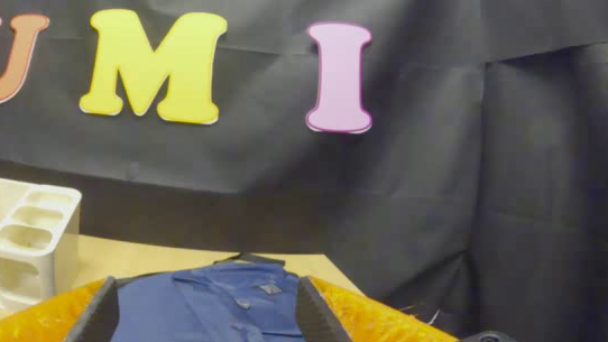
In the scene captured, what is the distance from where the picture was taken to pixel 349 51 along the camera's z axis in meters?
0.86

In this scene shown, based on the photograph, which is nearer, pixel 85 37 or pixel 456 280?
pixel 85 37

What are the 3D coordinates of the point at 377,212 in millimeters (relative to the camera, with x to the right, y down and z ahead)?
(202, 128, 946)

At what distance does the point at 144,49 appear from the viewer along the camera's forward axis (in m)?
0.78

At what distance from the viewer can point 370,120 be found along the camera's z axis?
87.6cm

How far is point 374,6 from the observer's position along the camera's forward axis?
0.88 m

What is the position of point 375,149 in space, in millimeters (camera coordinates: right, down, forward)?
(189, -58, 923)

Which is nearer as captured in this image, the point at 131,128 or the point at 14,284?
the point at 14,284

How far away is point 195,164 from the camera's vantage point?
0.83 metres

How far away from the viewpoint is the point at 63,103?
28.77 inches

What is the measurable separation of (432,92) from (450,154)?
0.625 ft

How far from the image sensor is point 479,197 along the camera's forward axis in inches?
34.47

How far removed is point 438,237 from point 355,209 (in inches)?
10.03

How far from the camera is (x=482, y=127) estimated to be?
86.9 centimetres

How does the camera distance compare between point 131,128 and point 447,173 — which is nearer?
point 131,128

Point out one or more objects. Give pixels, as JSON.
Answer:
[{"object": "blue schoolbag", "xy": [205, 330]}]

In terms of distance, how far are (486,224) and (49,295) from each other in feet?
3.10

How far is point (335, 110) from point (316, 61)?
0.15 metres
